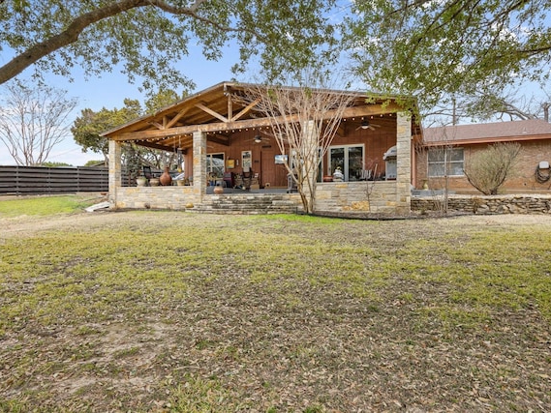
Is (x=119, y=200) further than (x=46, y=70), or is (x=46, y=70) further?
(x=119, y=200)

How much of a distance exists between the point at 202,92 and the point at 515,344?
10856mm

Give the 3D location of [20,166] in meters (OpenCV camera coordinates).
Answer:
(-12.98, -2.03, 16.15)

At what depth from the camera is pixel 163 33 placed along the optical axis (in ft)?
20.3

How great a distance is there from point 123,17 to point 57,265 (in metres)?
4.72

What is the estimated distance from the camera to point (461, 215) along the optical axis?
324 inches

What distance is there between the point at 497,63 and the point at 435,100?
2.98 ft

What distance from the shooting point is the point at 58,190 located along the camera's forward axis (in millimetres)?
17232

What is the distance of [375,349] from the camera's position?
200cm

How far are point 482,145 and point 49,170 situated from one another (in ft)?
71.5

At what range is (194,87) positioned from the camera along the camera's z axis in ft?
22.6

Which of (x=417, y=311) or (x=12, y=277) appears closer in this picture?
(x=417, y=311)

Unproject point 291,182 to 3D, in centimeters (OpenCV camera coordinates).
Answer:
(64, -91, 1162)

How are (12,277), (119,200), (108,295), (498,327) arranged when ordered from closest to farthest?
(498,327) → (108,295) → (12,277) → (119,200)

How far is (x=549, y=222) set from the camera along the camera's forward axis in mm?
6519

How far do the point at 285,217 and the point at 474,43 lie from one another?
18.7 ft

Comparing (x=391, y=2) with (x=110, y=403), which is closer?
(x=110, y=403)

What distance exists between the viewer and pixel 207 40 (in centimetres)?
614

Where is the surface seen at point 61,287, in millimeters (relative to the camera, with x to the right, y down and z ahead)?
(-2195, 837, 3236)

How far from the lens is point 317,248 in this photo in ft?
16.0

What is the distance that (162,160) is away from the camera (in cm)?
2502

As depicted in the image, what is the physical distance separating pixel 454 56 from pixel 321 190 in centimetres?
570

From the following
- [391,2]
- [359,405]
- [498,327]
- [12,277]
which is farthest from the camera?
[391,2]
